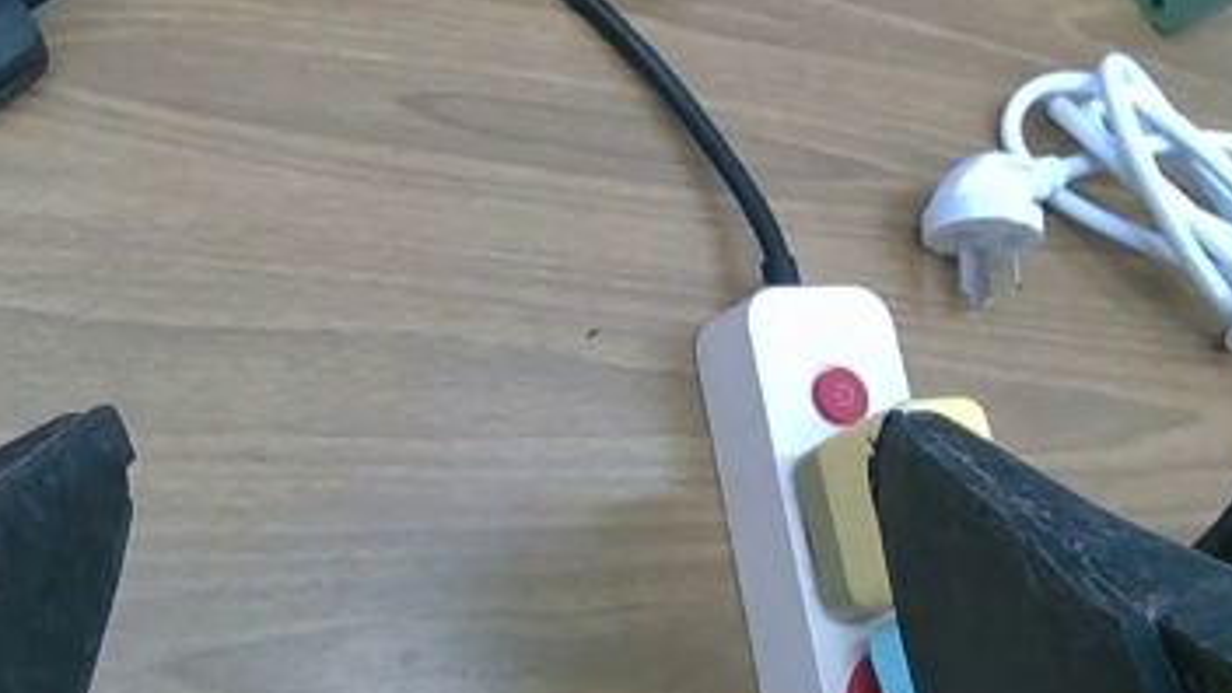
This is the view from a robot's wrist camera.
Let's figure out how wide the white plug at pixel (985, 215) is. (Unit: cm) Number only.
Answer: 3.7
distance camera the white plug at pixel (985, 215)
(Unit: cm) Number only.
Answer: 39.3
